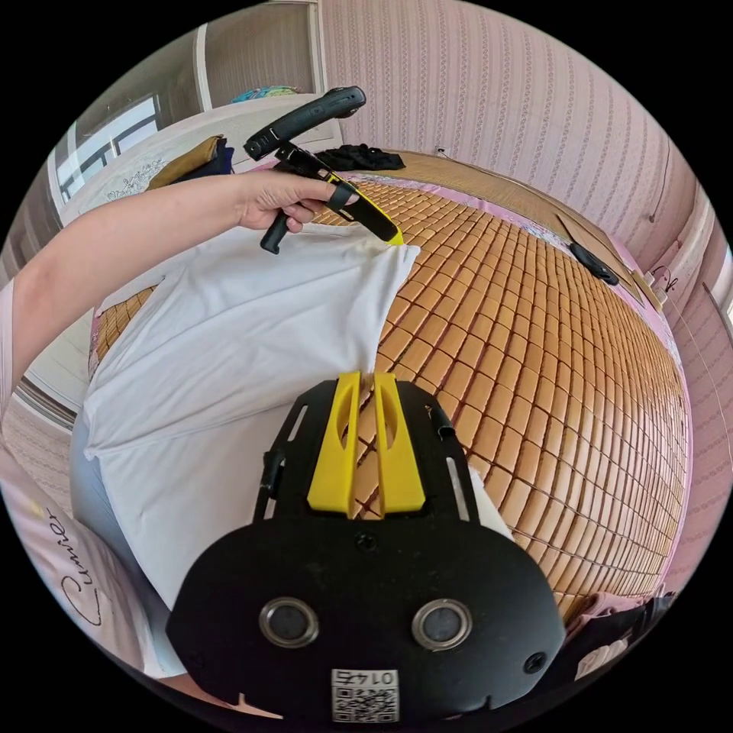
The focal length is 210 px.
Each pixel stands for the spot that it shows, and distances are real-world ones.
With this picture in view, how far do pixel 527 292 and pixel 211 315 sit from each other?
42.5cm

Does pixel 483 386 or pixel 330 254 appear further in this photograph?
pixel 330 254

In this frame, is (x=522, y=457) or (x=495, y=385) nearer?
(x=522, y=457)

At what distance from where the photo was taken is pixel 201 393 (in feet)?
0.54

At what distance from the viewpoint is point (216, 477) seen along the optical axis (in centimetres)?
13.5

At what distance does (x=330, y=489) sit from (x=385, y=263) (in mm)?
244

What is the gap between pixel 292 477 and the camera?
6.3cm

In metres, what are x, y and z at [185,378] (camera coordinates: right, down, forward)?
(-0.188, 0.005, 0.172)

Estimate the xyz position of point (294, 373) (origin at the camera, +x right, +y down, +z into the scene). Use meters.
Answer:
(-0.063, 0.001, 0.176)

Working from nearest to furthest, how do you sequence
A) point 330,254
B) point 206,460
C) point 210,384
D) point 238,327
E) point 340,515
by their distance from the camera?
point 340,515 → point 206,460 → point 210,384 → point 238,327 → point 330,254

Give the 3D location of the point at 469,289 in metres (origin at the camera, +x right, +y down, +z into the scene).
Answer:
(0.126, -0.104, 0.236)

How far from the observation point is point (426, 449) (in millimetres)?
73

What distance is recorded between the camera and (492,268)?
10.25 inches

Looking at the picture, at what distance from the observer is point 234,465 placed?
0.460ft

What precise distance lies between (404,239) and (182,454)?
1.263 ft

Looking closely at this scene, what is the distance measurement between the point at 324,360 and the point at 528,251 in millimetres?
419

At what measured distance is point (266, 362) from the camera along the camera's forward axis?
18.1 cm

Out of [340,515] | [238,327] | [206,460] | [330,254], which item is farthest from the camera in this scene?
[330,254]

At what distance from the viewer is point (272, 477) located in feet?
0.21

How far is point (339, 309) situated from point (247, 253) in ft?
0.77

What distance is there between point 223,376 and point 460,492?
20.4cm

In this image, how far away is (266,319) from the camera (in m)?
0.21
